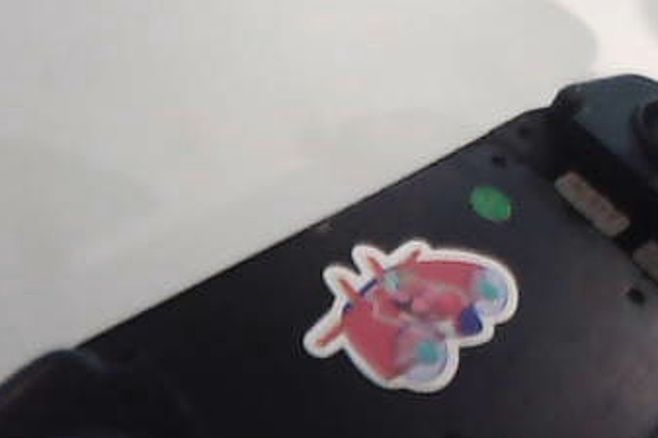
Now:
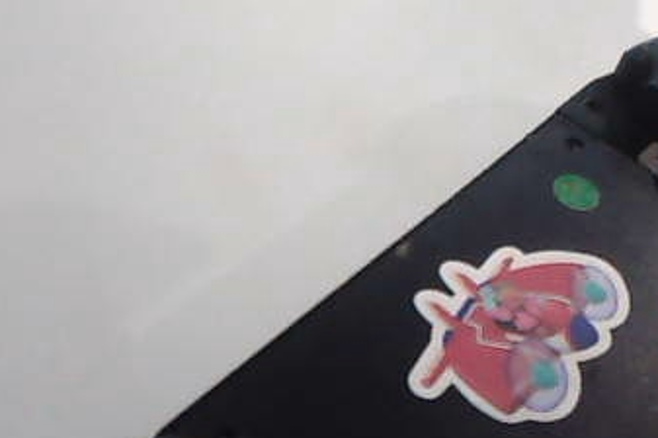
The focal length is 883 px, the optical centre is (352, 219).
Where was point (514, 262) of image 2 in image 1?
[421, 255]
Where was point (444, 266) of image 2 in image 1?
[357, 249]
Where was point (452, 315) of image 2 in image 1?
[355, 291]
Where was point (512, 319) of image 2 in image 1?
[409, 302]
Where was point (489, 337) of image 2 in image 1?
[384, 314]
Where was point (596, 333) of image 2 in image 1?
[481, 325]
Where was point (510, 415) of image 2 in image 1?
[389, 381]
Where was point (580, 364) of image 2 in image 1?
[461, 349]
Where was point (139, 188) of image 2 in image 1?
[100, 140]
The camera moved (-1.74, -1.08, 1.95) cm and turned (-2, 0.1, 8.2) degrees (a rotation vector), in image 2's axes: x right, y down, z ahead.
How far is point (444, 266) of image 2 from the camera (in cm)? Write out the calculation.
Same point in image 1: (357, 249)
Lens distortion: small
Corrected for the turn = (357, 249) rotated by (2, -0.1, -8.2) degrees = (357, 217)
Disparity in x = 357 - 444 = -87 px
Pixels from centre = 357 - 352 = 5 px
Depth = (focal length × move right - pixels from centre × move ahead) / disparity = (883 × (-1.74) - 5 × 1.95) / (-87) = (-1536.42 - 9.75) / (-87) = -1546.17 / (-87) = 17.8 cm
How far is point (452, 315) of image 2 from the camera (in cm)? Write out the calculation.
Same point in image 1: (355, 291)
Lens distortion: small
Corrected for the turn = (355, 291) rotated by (2, -0.1, -8.2) degrees = (361, 259)
Disparity in x = 361 - 452 = -91 px
Pixels from centre = 361 - 352 = 9 px
Depth = (focal length × move right - pixels from centre × move ahead) / disparity = (883 × (-1.74) - 9 × 1.95) / (-91) = (-1536.42 - 17.55) / (-91) = -1553.97 / (-91) = 17.1 cm
